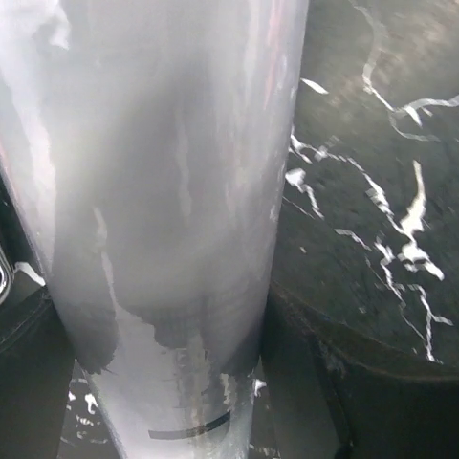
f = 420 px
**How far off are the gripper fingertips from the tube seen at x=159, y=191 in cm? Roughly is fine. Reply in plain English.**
9 cm away.

